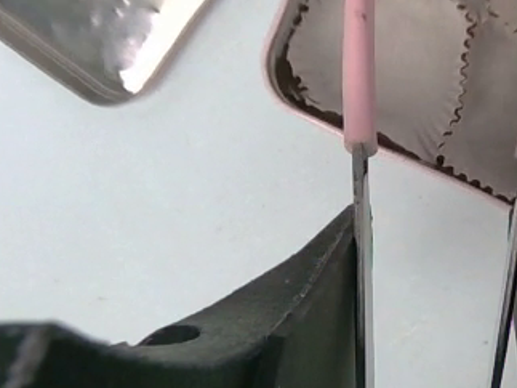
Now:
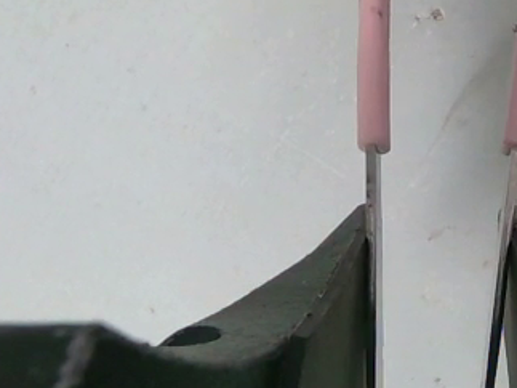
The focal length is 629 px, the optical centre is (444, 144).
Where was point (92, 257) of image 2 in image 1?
hidden
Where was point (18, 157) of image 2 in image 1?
[178, 276]
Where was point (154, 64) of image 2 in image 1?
hidden
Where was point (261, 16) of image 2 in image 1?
[430, 236]
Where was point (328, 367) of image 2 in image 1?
on the gripper
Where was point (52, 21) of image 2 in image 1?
[257, 183]
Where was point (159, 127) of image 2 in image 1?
hidden
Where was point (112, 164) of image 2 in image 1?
hidden
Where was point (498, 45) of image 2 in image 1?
out of view
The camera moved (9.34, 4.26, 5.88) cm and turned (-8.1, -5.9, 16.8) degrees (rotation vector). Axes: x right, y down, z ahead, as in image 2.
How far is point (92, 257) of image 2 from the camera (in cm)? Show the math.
In image 1: hidden, so can't triangulate
Estimated depth ≈ 25.4 cm
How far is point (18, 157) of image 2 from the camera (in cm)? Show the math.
In image 1: (178, 276)
Lens distortion: too large to triangulate
Estimated depth ≈ 24.6 cm
